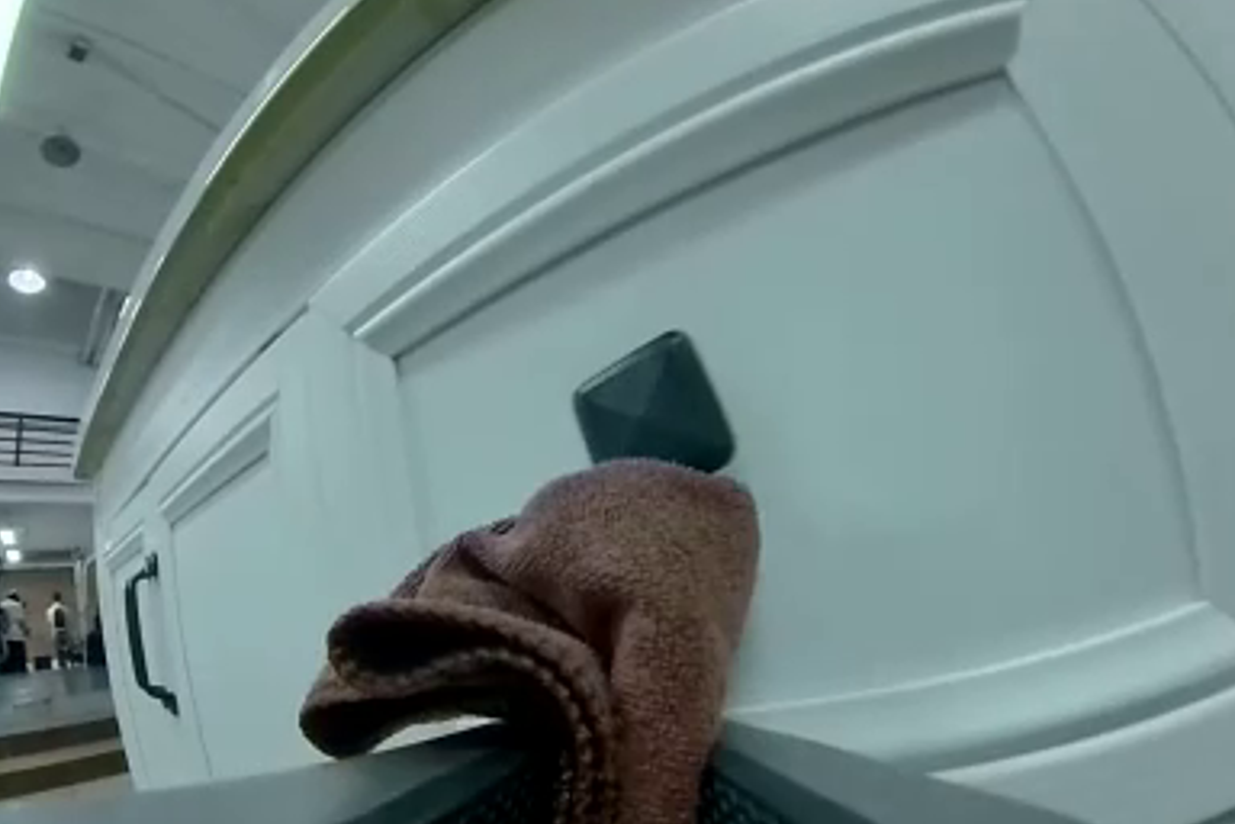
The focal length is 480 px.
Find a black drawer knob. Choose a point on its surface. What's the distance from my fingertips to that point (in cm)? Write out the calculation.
Where the fingertips would meet: at (606, 706), depth ≈ 10.7 cm
Black drawer knob: at (654, 400), depth ≈ 9.6 cm
Ahead = object depth − fingertip depth = 9.6 − 10.7 = -1.1 cm
Right of the fingertips ≈ 1.0 cm
Down from the fingertips ≈ -6.9 cm
Straight-line distance = √(ahead² + right² + down²) = √((-1.1)² + 1.0² + (-6.9)²) = 7.1 cm
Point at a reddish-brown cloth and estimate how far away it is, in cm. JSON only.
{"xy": [570, 667], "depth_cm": 7.6}
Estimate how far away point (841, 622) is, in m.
0.096
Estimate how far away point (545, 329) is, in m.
0.131
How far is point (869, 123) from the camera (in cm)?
9.2
